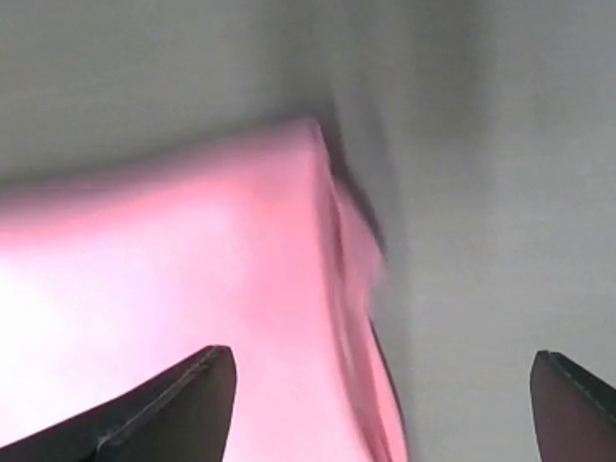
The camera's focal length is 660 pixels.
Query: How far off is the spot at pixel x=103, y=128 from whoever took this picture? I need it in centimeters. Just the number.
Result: 22.9
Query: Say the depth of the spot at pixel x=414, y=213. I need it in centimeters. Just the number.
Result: 21.3
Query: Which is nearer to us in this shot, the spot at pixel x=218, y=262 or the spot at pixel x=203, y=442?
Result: spot at pixel x=203, y=442
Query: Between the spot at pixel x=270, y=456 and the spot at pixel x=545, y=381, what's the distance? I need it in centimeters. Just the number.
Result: 15.3
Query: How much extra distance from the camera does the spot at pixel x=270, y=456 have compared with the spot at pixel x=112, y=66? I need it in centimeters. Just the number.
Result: 3.8
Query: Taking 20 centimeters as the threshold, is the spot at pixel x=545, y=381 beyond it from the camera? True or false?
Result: false
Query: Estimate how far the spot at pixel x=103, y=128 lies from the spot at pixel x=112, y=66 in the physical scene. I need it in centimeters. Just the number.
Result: 2.1
